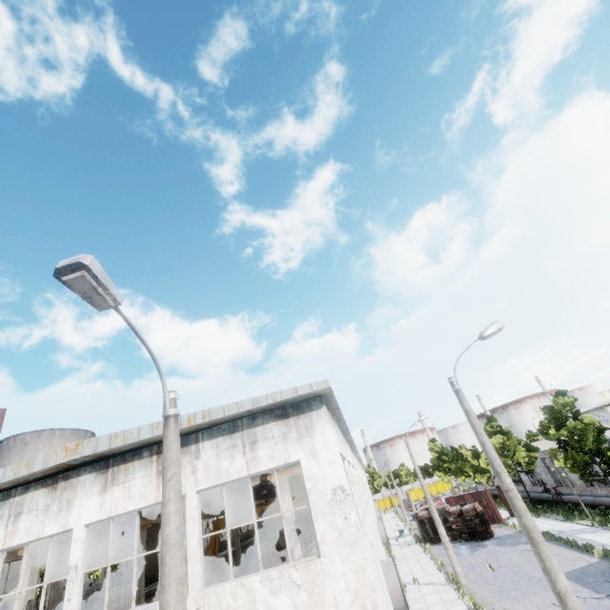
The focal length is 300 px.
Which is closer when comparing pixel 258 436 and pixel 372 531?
pixel 258 436

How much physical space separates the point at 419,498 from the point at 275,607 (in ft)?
286

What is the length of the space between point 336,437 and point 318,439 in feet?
7.16

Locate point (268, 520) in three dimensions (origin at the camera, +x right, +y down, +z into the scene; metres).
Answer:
(-3.20, 18.85, 26.62)

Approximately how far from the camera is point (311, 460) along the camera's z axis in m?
10.2

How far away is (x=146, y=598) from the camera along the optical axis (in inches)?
920

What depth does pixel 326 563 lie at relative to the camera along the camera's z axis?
878 cm

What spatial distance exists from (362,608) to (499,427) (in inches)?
1393

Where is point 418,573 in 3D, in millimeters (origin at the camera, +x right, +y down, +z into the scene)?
(9079, 21387, 24312)

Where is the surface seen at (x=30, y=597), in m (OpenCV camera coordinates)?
(-12.30, 13.07, 13.64)

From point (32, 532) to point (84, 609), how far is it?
13.9m

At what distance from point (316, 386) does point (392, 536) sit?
147 ft

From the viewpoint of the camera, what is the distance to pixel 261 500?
44656 mm

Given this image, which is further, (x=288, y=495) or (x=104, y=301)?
(x=288, y=495)

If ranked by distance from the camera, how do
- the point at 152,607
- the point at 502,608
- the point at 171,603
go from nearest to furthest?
the point at 171,603
the point at 152,607
the point at 502,608

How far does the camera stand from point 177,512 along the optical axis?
446 cm

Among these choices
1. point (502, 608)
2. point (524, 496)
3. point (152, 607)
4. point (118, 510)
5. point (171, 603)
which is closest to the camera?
point (171, 603)

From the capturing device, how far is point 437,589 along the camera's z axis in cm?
2012

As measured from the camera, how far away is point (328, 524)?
923 cm

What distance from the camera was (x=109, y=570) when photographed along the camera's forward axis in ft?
32.3

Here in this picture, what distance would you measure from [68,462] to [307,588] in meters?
9.48

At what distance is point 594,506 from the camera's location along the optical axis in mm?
27625

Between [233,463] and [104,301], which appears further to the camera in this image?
[233,463]
